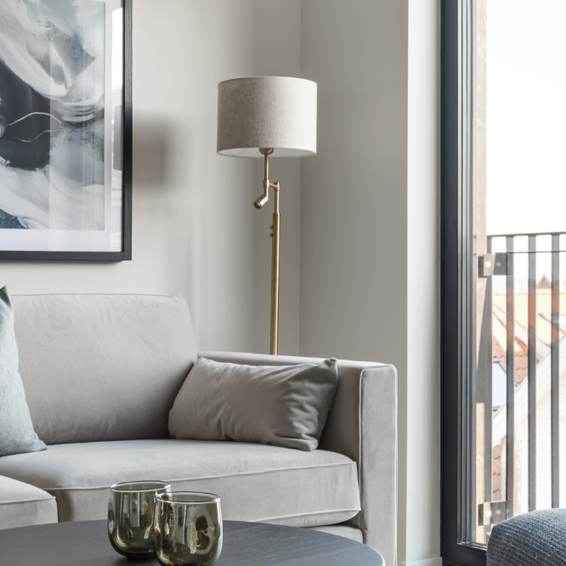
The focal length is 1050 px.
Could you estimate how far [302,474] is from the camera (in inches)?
112

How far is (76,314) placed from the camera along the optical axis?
330cm

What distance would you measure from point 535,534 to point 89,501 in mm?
1069

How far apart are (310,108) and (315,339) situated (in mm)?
929

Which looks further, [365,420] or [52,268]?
[52,268]

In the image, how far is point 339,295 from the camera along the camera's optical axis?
391cm

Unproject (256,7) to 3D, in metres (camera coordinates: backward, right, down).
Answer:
(-4.06, -0.10, -1.06)

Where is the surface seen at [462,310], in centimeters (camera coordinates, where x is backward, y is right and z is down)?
(-364, 62, 10)

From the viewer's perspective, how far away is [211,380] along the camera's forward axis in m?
3.22

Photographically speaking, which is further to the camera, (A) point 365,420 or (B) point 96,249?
(B) point 96,249

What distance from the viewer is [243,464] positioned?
2.75 meters

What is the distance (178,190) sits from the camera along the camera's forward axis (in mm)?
3875

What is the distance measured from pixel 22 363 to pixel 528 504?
1.67 meters

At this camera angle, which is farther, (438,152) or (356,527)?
(438,152)

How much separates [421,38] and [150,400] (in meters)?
1.56

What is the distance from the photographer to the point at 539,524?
208 cm

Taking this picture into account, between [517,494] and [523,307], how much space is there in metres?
0.62

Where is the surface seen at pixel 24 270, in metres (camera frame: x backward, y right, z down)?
(-3.58, -0.87, -0.04)

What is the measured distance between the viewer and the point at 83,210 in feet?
12.0

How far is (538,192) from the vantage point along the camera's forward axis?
3.39 metres

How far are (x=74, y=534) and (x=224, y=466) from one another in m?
0.91
